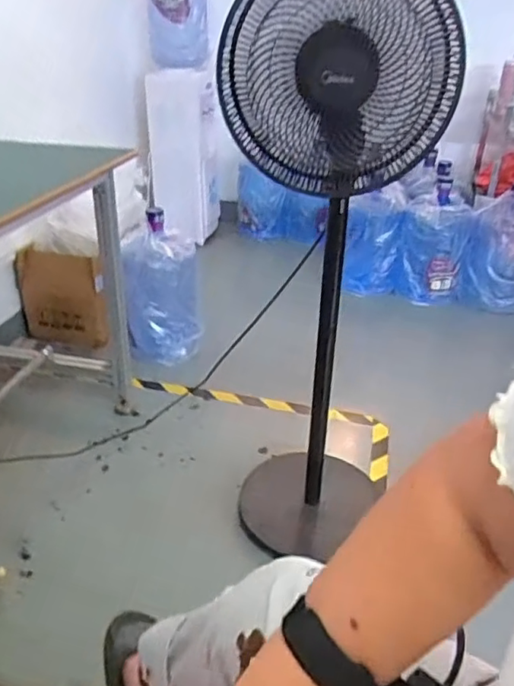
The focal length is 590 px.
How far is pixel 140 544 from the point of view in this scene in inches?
55.63

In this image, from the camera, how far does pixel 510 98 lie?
2567mm

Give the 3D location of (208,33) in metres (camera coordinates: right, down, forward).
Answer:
(-0.187, -1.193, 2.227)

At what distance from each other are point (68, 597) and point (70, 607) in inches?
0.89

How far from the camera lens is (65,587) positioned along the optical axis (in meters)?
1.290

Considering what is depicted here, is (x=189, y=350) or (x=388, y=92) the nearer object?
(x=388, y=92)

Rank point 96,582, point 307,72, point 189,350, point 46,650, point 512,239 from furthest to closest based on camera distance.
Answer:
point 512,239, point 189,350, point 96,582, point 46,650, point 307,72

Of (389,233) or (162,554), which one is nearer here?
(162,554)

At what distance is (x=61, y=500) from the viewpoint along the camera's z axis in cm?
145.2

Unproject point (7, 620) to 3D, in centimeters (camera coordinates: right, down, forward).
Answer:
(-49.8, 55.5, 118.7)

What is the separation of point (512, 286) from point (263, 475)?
146.8cm

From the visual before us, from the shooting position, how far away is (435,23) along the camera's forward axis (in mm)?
809

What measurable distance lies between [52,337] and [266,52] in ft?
5.172

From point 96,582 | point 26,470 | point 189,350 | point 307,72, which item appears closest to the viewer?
point 307,72

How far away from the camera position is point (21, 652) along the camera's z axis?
3.744 feet

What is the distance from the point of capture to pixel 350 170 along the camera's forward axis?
0.922 metres

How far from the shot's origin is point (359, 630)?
33.3 centimetres

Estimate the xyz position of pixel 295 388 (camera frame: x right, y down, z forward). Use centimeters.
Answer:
(11.5, 13.6, 178.2)

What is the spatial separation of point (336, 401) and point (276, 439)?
3.926ft

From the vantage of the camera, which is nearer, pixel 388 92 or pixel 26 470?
pixel 388 92

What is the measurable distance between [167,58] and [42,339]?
1.251 meters

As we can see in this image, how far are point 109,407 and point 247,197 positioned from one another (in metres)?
1.494

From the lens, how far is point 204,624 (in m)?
0.654
